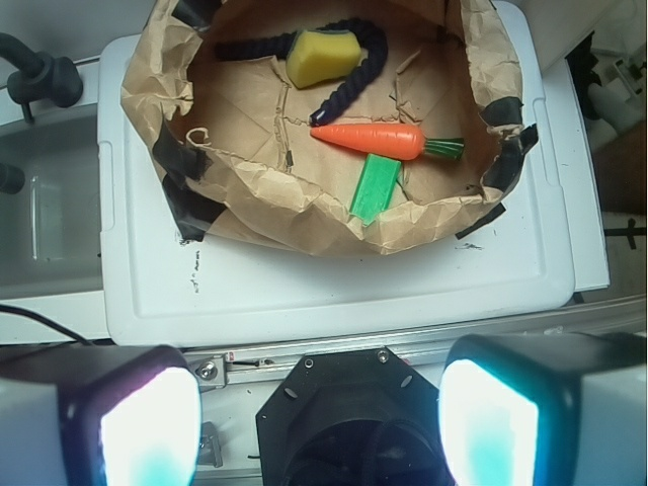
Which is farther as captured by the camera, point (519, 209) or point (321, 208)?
point (519, 209)

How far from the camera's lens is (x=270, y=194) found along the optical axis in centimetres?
18.4

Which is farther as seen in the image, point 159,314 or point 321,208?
point 159,314

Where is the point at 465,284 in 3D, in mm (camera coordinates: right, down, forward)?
(141, 32, 297)

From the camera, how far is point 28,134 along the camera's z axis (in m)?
0.338

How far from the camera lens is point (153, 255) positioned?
30.3cm

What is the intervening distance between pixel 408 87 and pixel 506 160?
152 mm

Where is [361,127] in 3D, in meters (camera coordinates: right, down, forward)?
(0.047, -0.105, 0.289)

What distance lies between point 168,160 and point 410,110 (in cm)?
22.0

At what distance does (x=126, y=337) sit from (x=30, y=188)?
0.654 feet

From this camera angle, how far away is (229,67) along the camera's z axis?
308 millimetres

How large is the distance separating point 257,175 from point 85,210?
248mm

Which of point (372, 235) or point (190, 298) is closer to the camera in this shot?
point (372, 235)

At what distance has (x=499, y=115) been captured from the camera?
0.196 m

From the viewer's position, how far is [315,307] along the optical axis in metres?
0.296

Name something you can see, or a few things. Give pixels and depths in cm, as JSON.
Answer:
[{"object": "paper bag", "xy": [305, 217], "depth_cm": 19.0}, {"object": "carrot", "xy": [370, 138], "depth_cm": 28.8}]

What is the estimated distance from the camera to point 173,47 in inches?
8.42

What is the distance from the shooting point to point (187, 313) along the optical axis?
0.298 metres
